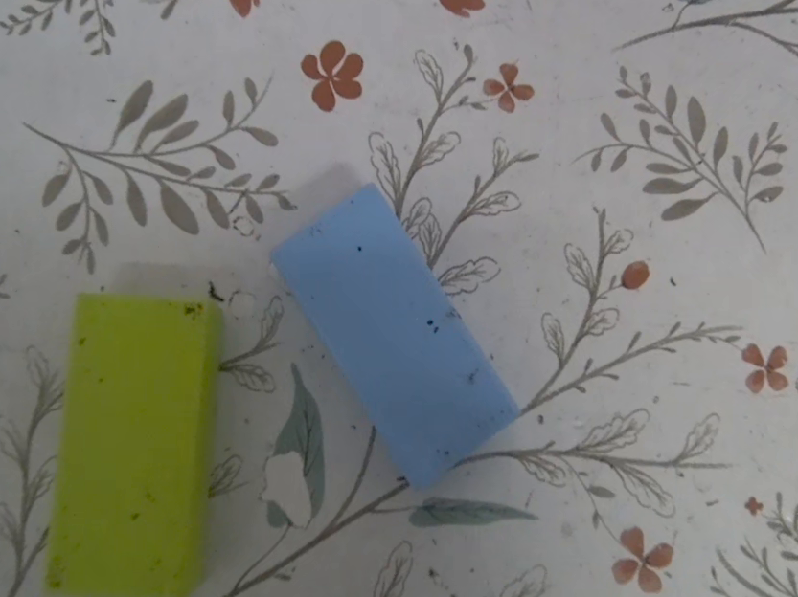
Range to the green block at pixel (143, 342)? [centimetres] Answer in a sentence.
The camera sees the green block at pixel (143, 342) at a depth of 14.1 centimetres.
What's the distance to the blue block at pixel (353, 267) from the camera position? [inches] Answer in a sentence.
Measured from the camera, the blue block at pixel (353, 267) is 5.7 inches away.
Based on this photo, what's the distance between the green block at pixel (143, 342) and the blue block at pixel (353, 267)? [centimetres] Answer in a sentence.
The distance from the green block at pixel (143, 342) to the blue block at pixel (353, 267) is 4.8 centimetres.
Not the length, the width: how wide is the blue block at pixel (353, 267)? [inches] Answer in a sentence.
The estimated width of the blue block at pixel (353, 267) is 1.1 inches.
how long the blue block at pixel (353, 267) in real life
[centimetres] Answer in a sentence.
The object referred to as the blue block at pixel (353, 267) is roughly 5.9 centimetres long.
